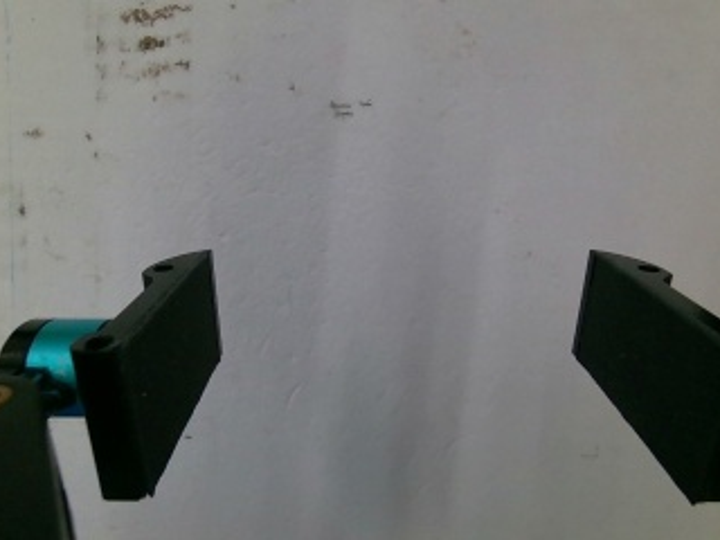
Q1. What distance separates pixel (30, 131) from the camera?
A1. 197 mm.

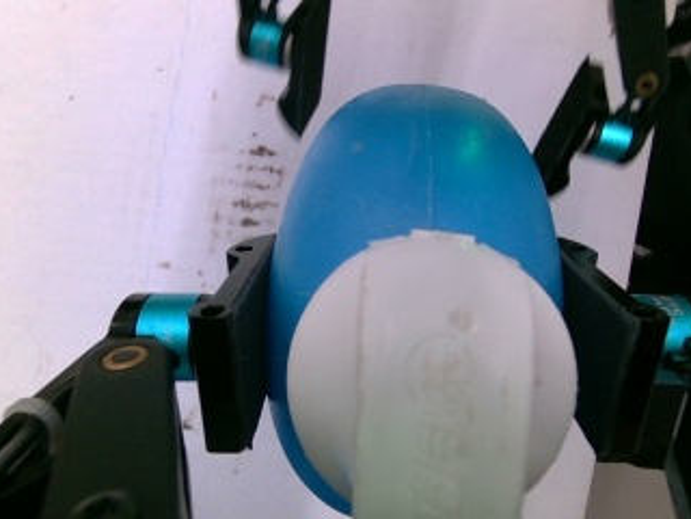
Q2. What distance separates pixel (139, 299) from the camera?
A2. 88 mm.

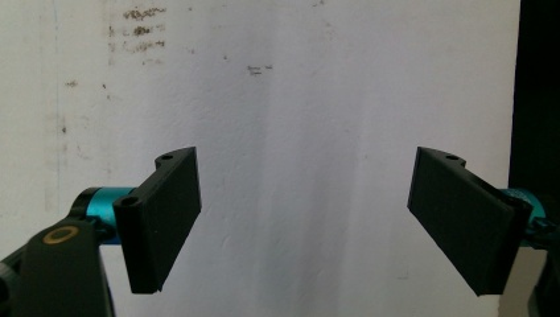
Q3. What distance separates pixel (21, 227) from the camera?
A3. 201 mm.

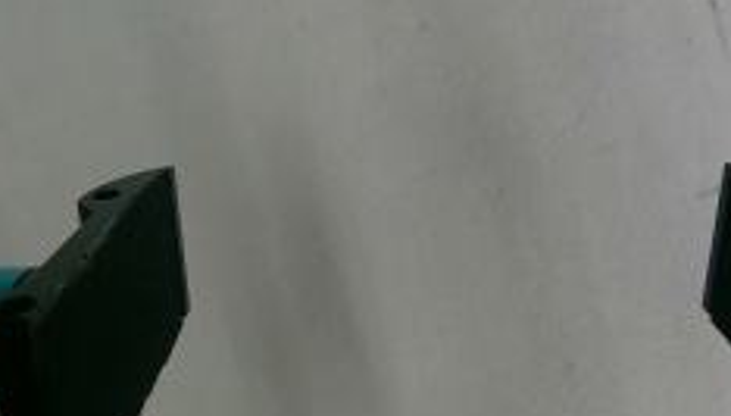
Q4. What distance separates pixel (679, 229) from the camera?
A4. 163 mm.

